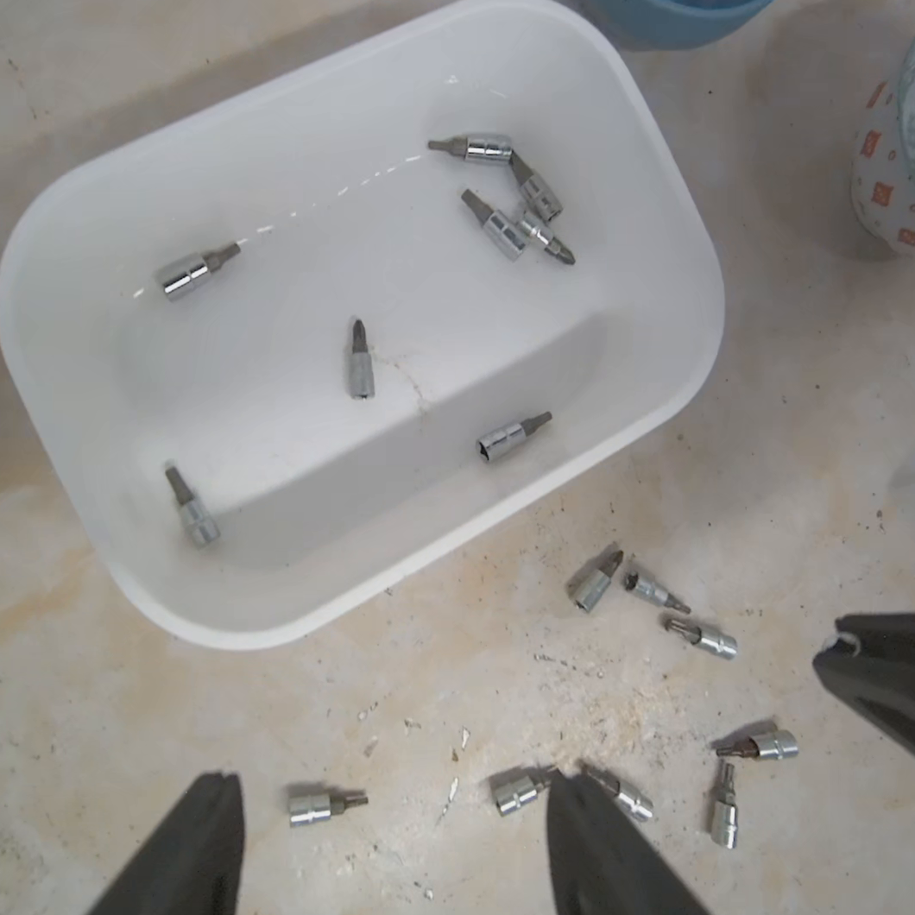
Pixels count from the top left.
If you were aiming the camera, would you swing it left or right to put the storage box @ (50, 308) dead centre?
Left
Does the part of the storage box @ (50, 308) fall inside the right half of the frame?
No
